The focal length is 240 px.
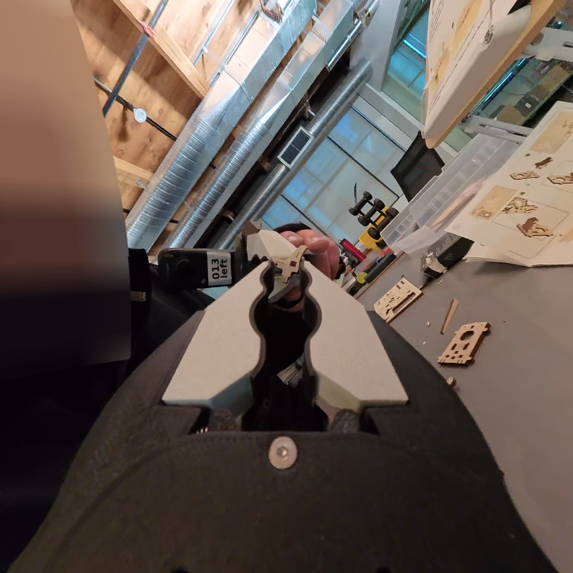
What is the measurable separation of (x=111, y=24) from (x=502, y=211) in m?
3.167

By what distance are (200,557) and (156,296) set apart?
33.7 centimetres

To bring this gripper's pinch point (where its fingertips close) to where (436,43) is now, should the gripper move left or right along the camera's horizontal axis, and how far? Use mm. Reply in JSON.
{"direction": "right", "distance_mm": 236}

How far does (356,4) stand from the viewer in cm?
291.8

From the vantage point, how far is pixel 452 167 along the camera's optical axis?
52.8 cm

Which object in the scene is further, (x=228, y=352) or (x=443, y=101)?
(x=443, y=101)

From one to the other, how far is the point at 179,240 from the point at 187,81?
6.365 feet

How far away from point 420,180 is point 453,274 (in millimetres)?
1609

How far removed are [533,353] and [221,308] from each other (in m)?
0.205

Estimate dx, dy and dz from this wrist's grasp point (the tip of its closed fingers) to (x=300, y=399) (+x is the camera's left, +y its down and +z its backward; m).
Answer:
(-0.021, 0.188, -0.217)

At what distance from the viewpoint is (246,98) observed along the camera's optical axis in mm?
2745

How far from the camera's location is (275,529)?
0.040m

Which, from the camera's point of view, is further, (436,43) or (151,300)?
(436,43)

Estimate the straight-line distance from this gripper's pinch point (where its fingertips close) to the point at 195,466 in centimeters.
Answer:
11.8

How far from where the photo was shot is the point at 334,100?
4.222 meters

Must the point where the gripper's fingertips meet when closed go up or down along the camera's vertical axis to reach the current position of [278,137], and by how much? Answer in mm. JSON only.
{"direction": "up", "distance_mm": 2622}

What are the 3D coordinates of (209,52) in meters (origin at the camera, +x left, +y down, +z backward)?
(0.850, -2.564, -2.639)

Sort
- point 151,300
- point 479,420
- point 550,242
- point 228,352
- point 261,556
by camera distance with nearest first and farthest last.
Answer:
point 261,556, point 228,352, point 479,420, point 550,242, point 151,300

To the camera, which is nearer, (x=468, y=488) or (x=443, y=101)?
(x=468, y=488)

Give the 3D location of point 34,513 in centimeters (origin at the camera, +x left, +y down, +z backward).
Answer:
(16.0, 14.4, -15.3)

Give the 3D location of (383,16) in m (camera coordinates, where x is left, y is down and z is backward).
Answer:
(-1.304, -3.630, -3.236)

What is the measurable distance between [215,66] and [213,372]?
12.667 ft

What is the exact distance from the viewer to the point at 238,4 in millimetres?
2589

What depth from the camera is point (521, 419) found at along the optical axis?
137 millimetres

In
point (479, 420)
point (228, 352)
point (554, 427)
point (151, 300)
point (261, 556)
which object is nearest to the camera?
point (261, 556)

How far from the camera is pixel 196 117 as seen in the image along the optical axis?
2.650 metres

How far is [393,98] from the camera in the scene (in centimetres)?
444.3
